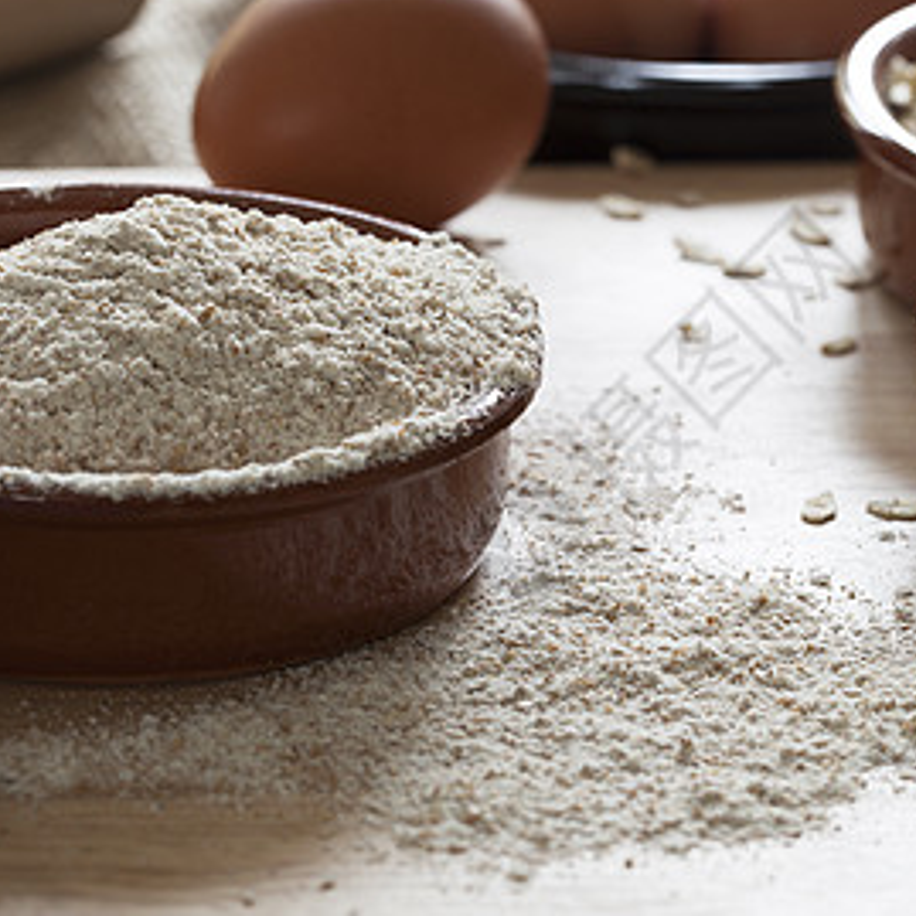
[request] how far away is point (x=59, y=509) from the camera in this shot
I need it in centimeters. A rough figure will do. Digits only.
[reply] 37
[request] Could you tell me how far apart point (x=59, y=509) and the brown egg at (x=376, y=86) really are, in centimeters? A rough figure will do. Digits only.
[reply] 14
[request] Between point (x=260, y=481) and point (x=444, y=178), how far is it, in centimeters? A rough figure will do. Digits only.
[reply] 14
